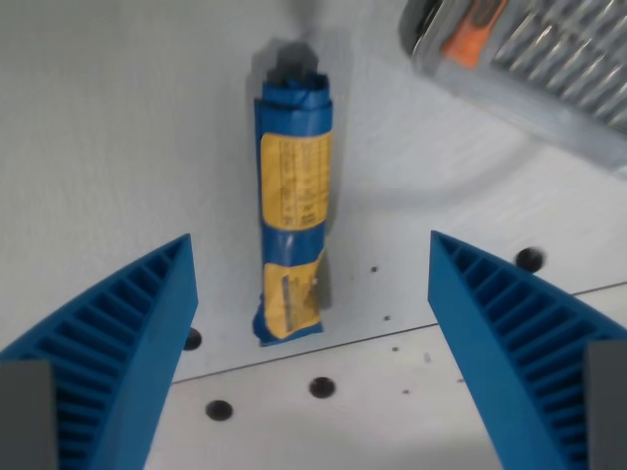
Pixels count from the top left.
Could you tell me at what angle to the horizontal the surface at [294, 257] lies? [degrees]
4
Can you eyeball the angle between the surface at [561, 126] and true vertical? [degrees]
85
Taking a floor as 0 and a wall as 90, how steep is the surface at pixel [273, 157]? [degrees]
39
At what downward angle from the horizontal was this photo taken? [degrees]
62
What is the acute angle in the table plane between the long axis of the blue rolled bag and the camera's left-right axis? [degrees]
88
